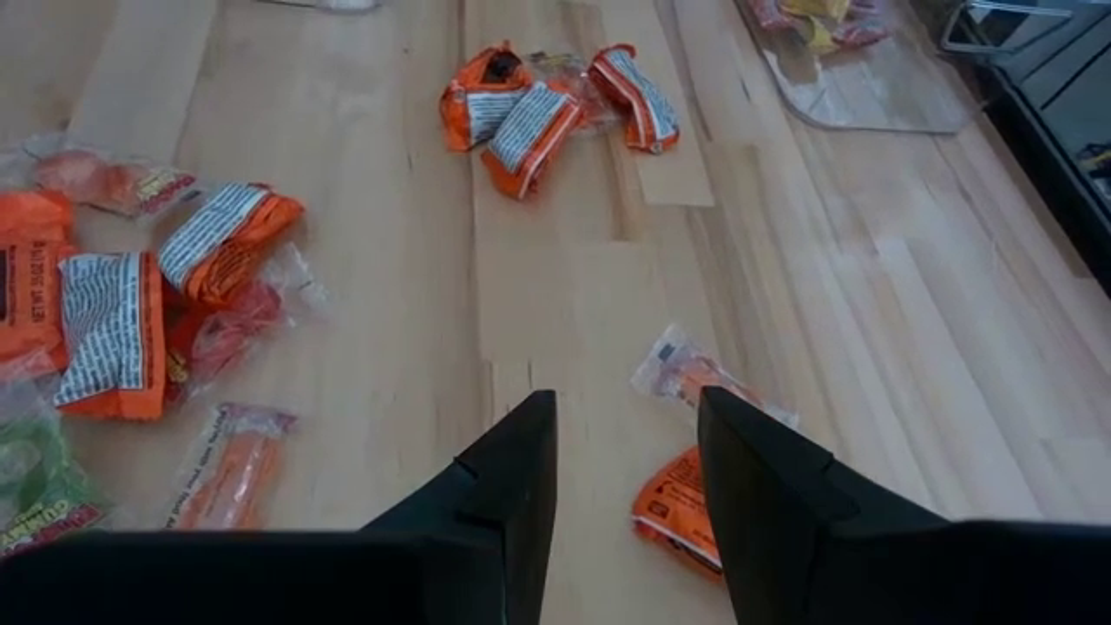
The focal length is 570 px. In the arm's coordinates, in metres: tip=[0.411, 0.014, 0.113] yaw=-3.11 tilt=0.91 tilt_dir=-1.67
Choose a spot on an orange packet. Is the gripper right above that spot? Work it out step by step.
Orange packet: pixel (113, 379)
Where the gripper would land: (534, 527)
Error right in the image: about -0.150 m
Error up in the image: about 0.039 m
Image right, in the arm's axes = (cos(yaw), sin(yaw)) = (cos(-3.11), sin(-3.11)) = (-1.000, -0.032)
Image up, in the arm's axes = (-sin(yaw), cos(yaw)) = (0.032, -1.000)
Move = error right * image right + error up * image up = -0.150 * (-1.000, -0.032) + 0.039 * (0.032, -1.000) = (0.151, -0.034) m
New position = tip + move = (0.411, 0.014) + (0.151, -0.034) = (0.562, -0.020) m
Distance to move = sqrt(0.151^2 + (-0.034)^2) = 0.155 m
Lined up (within 0.02 m)? 0.155 >= 0.02, so no
